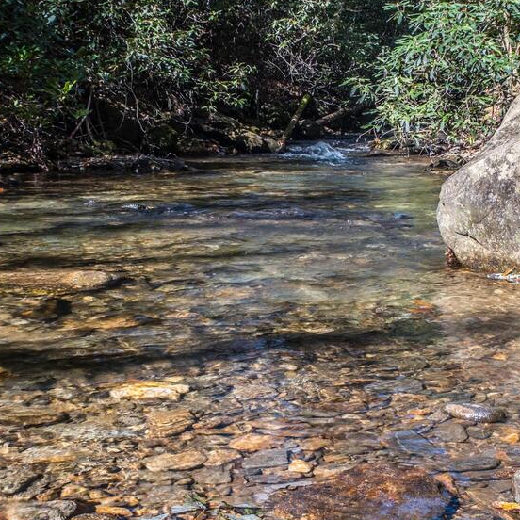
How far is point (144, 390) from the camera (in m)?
3.521
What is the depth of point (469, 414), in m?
3.256
